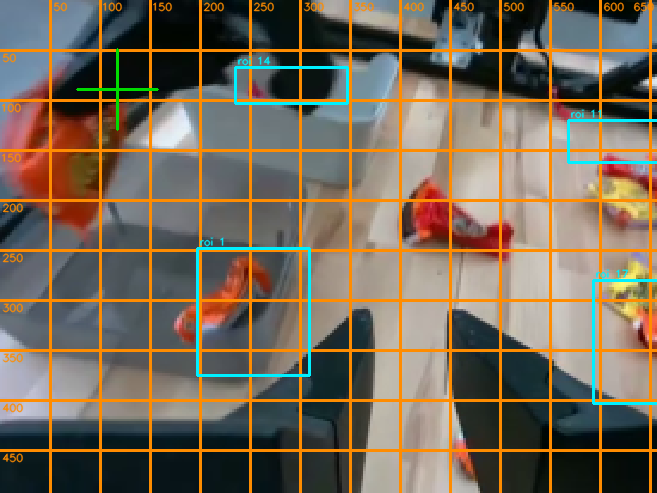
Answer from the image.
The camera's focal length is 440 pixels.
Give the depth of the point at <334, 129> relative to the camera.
Somewhere near 0.384 m.

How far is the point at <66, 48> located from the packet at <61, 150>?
2.589 m or so.

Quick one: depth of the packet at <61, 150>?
About 0.212 m.

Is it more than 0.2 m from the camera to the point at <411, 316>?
Yes

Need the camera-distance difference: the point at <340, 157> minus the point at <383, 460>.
Depth difference is 0.135 m.

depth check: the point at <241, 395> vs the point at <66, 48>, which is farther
The farther one is the point at <66, 48>.

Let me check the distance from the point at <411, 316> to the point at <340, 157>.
Looks like 0.160 m.

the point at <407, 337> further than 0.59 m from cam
No

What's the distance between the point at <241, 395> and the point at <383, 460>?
I get 0.102 m.

